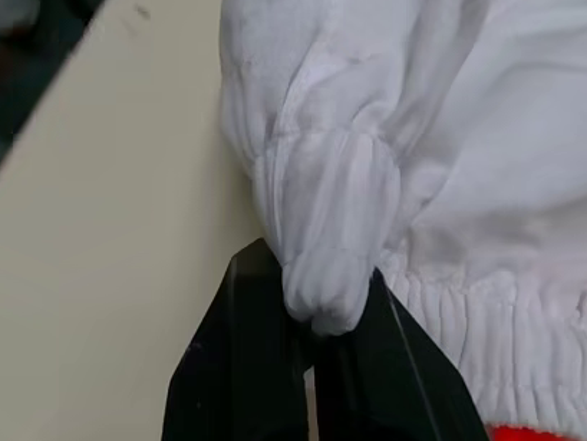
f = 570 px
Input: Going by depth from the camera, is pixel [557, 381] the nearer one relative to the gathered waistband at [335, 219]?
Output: No
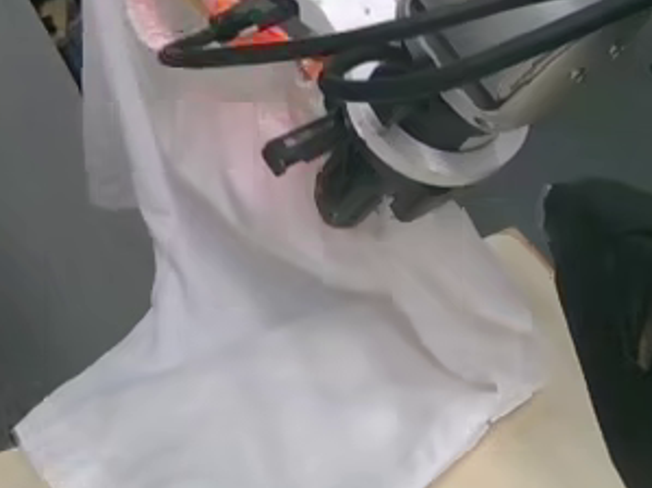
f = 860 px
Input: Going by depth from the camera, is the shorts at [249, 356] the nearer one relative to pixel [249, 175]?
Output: No
